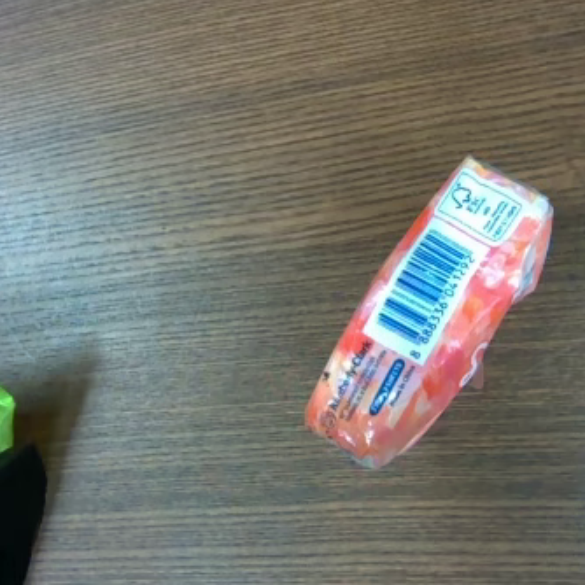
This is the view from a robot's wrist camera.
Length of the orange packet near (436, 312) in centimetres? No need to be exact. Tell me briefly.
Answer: 7 centimetres or so.
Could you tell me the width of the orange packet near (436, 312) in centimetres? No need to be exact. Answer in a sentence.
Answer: That'd be about 3 centimetres.
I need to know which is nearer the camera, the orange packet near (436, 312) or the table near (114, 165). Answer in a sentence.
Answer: The orange packet is in front.
